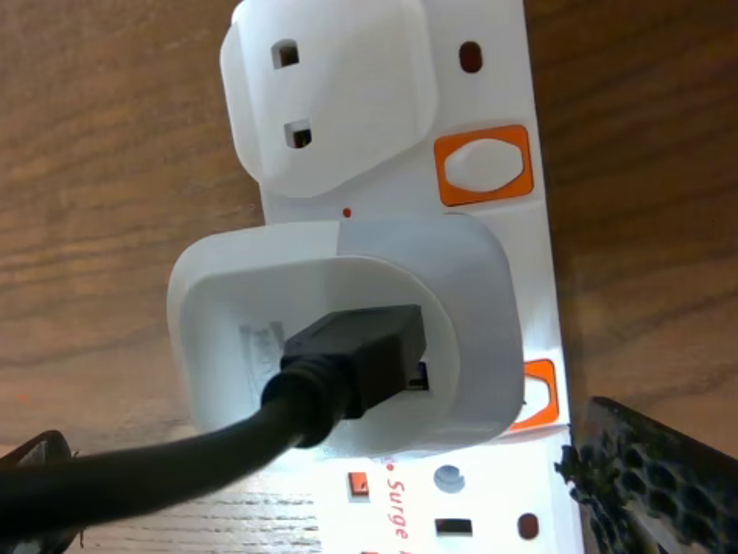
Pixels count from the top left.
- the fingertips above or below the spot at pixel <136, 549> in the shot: Above
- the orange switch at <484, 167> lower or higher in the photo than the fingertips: Higher
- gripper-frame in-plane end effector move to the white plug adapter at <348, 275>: Right: 0.7 cm; up: 3.4 cm
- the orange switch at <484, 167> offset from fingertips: Right: 3.8 cm; up: 4.7 cm; forward: 3.7 cm
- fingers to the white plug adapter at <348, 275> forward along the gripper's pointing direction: 0.9 cm
